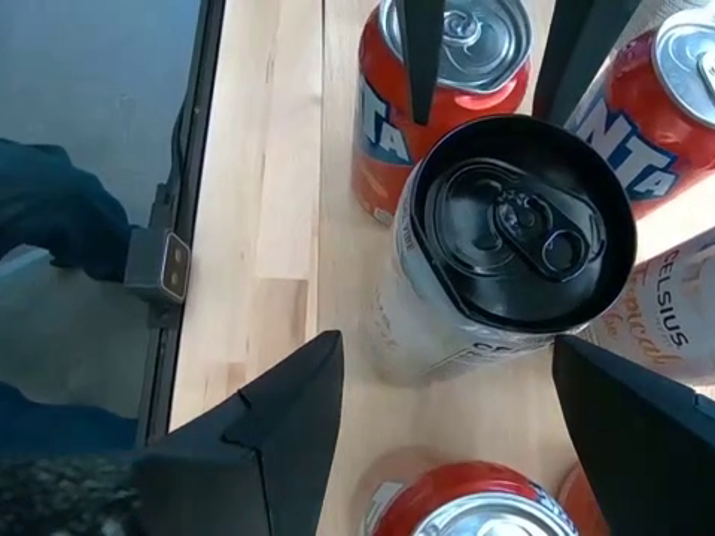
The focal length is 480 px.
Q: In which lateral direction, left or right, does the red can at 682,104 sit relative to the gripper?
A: right
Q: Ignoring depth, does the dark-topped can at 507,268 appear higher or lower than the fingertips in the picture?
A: higher
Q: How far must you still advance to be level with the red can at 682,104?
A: 9.0 centimeters
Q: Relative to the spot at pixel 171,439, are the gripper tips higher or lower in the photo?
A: higher
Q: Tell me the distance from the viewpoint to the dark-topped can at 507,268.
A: 10.6 centimeters
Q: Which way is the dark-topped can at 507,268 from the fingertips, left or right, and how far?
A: 0.9 centimeters to the right
